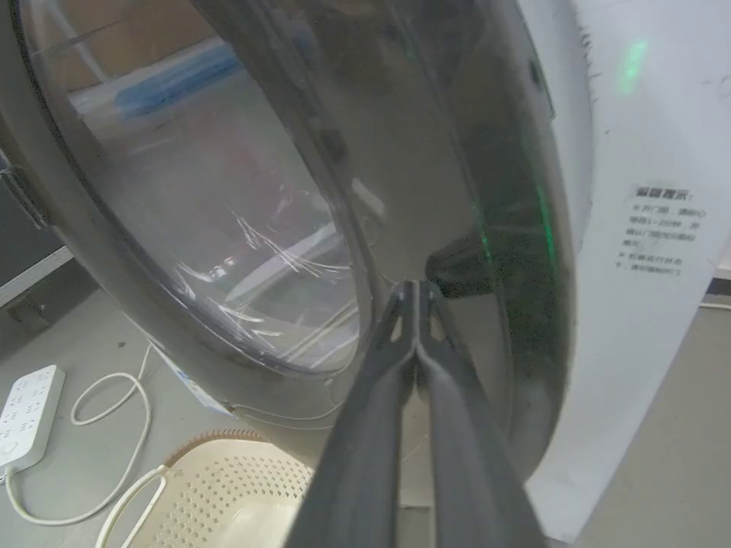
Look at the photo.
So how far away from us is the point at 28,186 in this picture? 35.8 centimetres
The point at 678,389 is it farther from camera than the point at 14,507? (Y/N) N
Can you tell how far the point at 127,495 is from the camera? 44.8 centimetres
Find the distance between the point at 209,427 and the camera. 69.7 centimetres
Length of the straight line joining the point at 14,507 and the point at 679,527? 101.9 centimetres
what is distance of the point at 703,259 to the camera 15.5 centimetres
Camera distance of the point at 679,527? 42.1 centimetres
